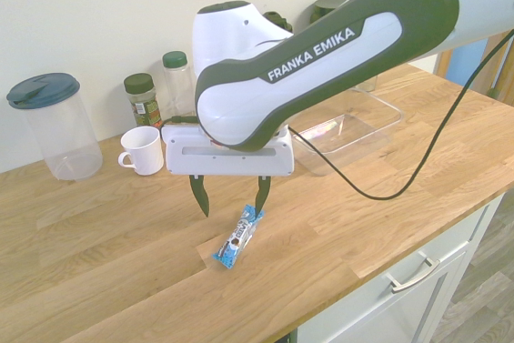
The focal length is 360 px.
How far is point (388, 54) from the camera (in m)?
0.264
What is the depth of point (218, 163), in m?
0.547
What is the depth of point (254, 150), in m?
0.372
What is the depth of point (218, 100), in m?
0.342
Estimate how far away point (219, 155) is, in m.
0.540
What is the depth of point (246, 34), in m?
0.421
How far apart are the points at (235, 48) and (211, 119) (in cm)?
11.9
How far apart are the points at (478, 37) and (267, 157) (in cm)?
32.0
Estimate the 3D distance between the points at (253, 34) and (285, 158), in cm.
19.7
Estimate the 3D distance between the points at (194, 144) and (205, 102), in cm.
18.7
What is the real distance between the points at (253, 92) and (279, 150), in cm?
21.5
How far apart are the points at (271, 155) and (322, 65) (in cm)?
26.0
